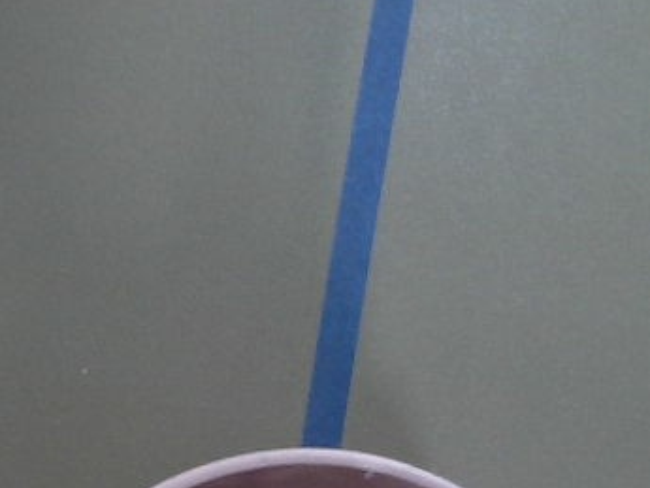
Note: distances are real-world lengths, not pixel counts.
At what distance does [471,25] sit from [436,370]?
0.090 metres

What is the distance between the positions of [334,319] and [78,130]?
0.079 metres

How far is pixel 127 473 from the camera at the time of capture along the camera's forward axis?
0.208m

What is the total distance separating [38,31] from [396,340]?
0.118 metres

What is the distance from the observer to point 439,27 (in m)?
0.236

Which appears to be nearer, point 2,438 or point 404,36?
point 2,438

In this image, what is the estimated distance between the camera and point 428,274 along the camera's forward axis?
0.751 ft

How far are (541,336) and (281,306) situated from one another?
2.70 inches

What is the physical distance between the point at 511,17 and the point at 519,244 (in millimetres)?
59

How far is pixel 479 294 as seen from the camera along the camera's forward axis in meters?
0.231

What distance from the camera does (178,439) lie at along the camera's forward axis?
0.211 meters

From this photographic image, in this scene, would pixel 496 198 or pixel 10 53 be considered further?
pixel 496 198

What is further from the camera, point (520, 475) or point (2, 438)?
point (520, 475)

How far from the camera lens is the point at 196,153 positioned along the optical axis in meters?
0.220

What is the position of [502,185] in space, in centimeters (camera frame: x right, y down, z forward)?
(4.5, -1.5, 23.5)

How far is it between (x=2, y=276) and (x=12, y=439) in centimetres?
4.0

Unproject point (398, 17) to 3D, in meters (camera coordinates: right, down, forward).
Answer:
(0.018, -0.058, 0.234)

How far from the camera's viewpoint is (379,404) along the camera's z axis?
22.2 cm

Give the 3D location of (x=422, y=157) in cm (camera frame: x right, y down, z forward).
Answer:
(2.5, -2.2, 23.2)

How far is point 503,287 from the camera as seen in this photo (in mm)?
233

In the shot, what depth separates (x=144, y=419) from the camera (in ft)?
0.689
